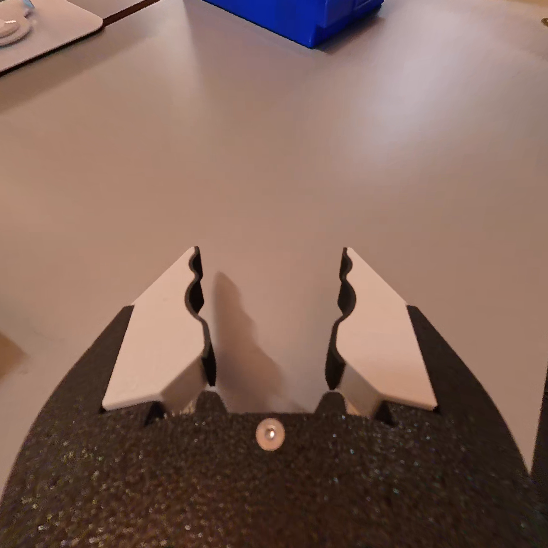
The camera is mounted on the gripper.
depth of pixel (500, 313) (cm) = 16.8
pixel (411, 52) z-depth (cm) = 31.1
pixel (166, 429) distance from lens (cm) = 5.1
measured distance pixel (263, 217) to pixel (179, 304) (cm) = 12.6
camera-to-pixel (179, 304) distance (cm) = 8.9
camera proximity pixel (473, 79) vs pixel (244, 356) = pixel (244, 356)
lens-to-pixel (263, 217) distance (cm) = 19.8
